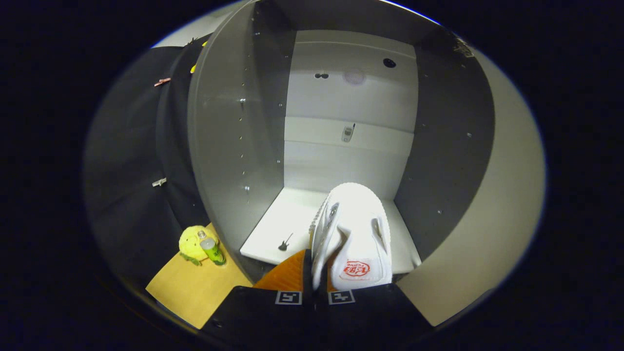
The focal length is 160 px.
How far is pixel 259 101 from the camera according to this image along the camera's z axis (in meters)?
0.249

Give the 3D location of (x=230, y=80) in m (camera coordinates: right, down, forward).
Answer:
(-0.116, -0.158, 0.151)

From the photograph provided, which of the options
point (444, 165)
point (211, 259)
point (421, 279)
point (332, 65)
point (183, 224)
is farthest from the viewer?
point (183, 224)

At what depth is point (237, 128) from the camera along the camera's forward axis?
0.682 ft

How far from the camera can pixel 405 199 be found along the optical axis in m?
0.378

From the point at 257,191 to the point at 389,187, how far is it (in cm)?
36.8

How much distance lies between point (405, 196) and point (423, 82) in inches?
14.08

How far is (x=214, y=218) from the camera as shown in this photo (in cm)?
18.3

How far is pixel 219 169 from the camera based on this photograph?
0.185m

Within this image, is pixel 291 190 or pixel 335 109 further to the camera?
pixel 291 190

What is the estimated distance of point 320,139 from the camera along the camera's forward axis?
0.415 m

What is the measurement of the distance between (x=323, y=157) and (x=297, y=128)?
0.116 m

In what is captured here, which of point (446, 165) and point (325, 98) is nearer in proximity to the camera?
point (446, 165)

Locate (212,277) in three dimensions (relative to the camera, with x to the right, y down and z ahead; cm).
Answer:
(-38.7, 40.8, 39.5)

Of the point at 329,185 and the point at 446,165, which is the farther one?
the point at 329,185

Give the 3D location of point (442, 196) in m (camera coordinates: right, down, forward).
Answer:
(0.227, 0.030, 0.220)

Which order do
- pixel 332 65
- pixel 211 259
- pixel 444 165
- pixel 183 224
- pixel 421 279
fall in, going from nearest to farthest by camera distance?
pixel 421 279
pixel 444 165
pixel 332 65
pixel 211 259
pixel 183 224

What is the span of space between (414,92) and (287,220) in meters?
0.501

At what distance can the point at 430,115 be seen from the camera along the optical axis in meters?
0.263

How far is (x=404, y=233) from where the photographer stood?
0.318 meters

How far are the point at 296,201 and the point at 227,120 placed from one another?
0.300 m

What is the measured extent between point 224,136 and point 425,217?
0.387 meters

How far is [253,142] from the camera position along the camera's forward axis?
0.879ft
